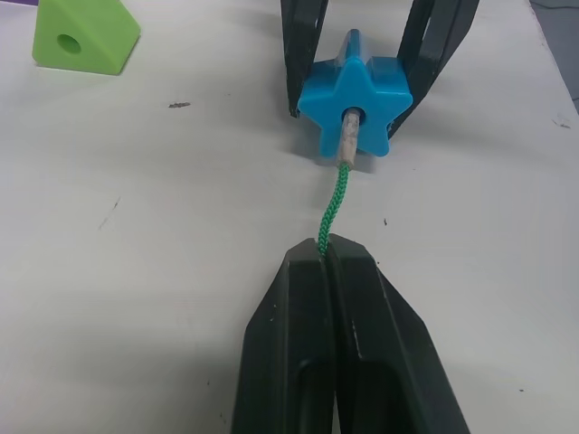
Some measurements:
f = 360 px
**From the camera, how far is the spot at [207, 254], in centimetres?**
9 cm

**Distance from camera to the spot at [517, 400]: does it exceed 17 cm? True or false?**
false

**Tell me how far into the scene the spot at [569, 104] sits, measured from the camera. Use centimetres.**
15 cm

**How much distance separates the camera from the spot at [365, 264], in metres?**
0.08 m

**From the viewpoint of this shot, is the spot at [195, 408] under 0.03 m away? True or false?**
false

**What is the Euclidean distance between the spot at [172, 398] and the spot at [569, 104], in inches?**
7 in

